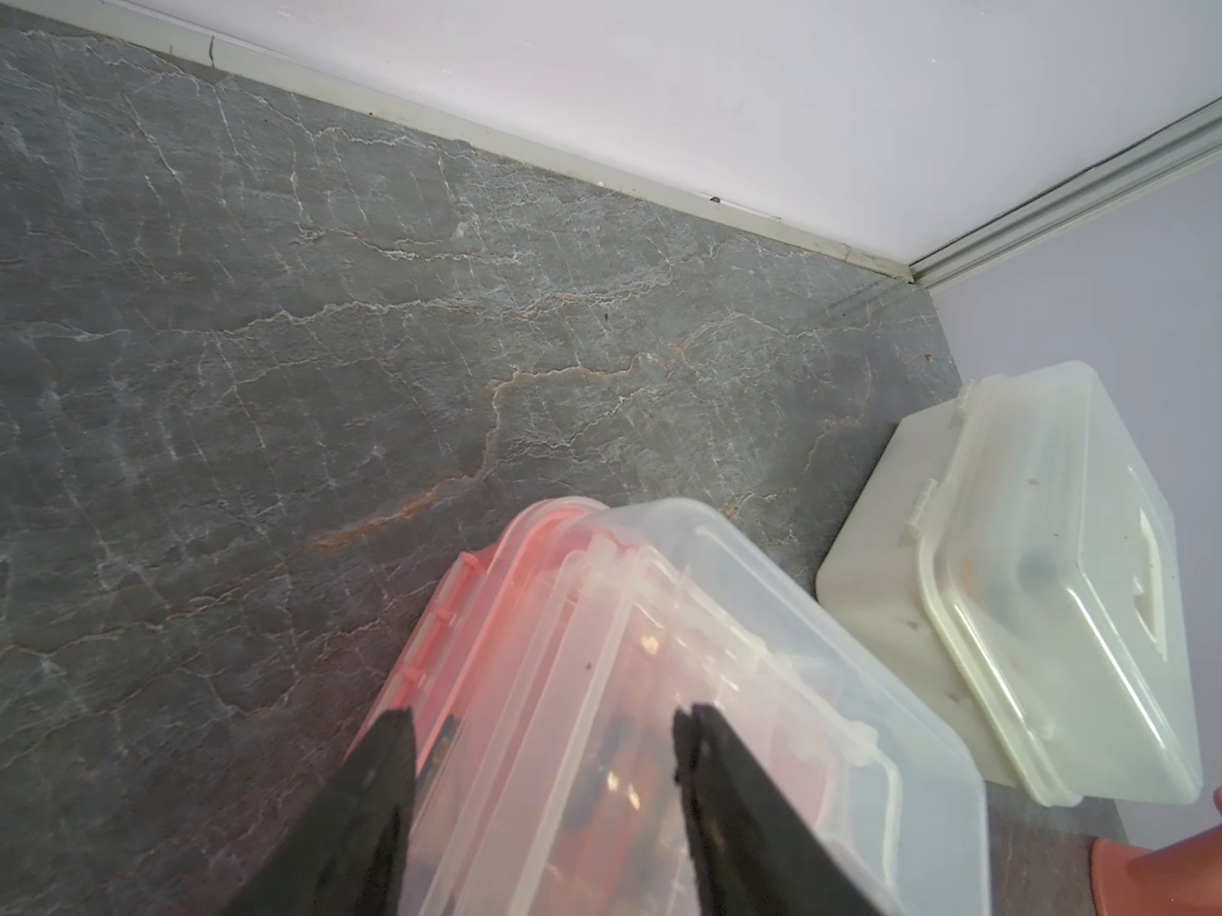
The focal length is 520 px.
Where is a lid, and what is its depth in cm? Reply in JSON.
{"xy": [1045, 539], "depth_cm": 25.3}
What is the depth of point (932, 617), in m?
0.277
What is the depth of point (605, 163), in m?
0.366
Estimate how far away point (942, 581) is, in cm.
28.0
